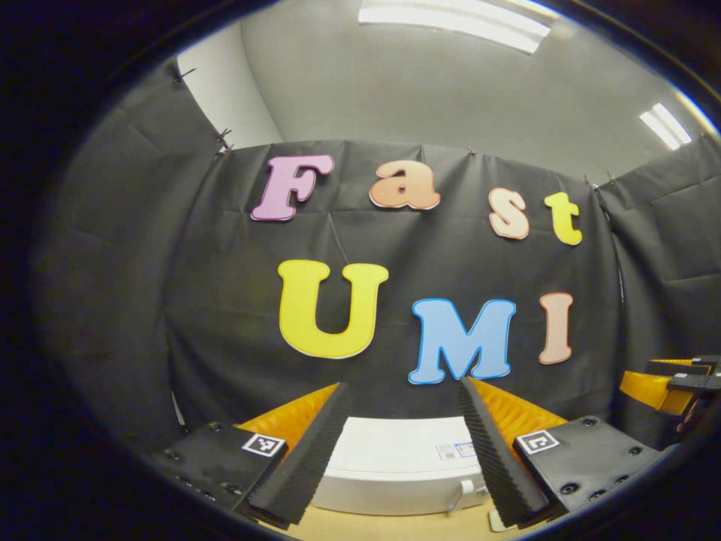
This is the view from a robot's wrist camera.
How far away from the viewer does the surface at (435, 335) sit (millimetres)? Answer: 692 millimetres
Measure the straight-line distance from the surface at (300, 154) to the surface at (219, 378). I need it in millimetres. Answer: 1026 millimetres
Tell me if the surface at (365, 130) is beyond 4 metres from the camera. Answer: No
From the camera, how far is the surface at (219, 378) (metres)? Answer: 0.633 metres
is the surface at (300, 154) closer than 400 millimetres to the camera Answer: No
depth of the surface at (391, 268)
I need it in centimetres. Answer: 75.8 centimetres
